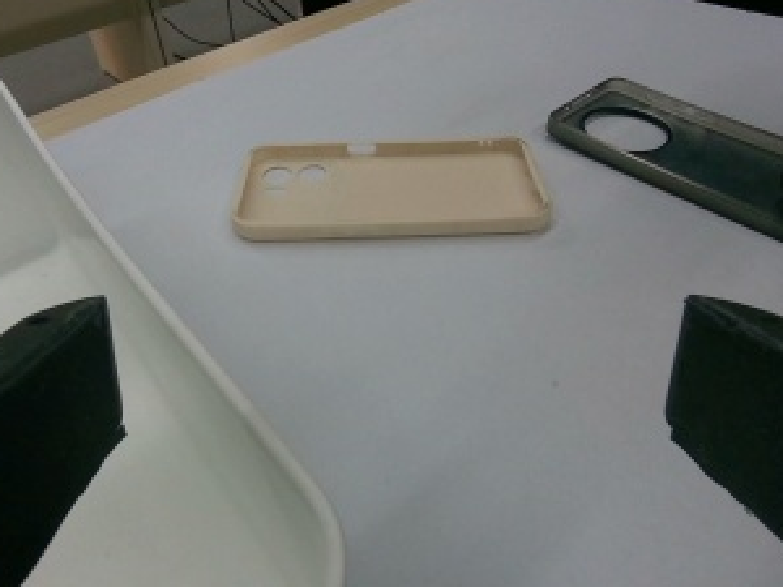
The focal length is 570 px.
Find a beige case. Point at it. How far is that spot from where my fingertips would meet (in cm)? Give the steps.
Where the fingertips would meet: pixel (394, 312), depth ≈ 11.4 cm
Beige case: pixel (411, 189), depth ≈ 32.7 cm
Forward = object depth - fingertip depth = 32.7 - 11.4 = 21.3 cm
Right of the fingertips ≈ 2.8 cm
Down from the fingertips ≈ -5.7 cm
Straight-line distance = sqrt(forward^2 + right^2 + down^2) = sqrt(21.3^2 + 2.8^2 + (-5.7)^2) = 22.2 cm
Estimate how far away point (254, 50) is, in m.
0.55
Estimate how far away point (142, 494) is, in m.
0.20
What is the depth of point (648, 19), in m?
0.49
